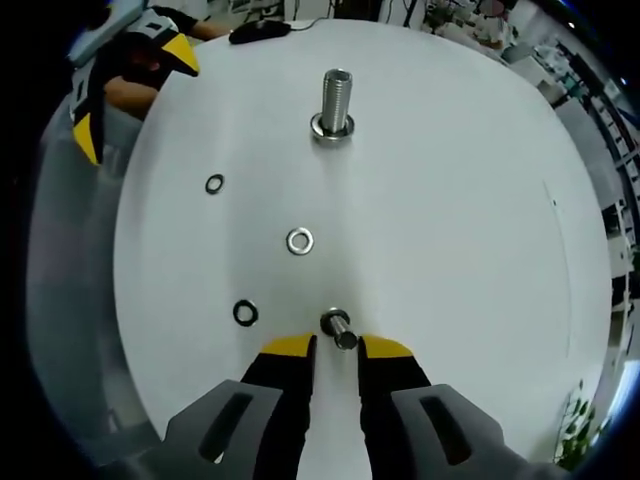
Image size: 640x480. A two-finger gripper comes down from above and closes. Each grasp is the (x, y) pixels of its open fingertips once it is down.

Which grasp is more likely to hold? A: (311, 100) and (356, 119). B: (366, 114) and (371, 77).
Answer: A

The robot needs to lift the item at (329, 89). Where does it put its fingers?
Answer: [[295, 119], [372, 100]]

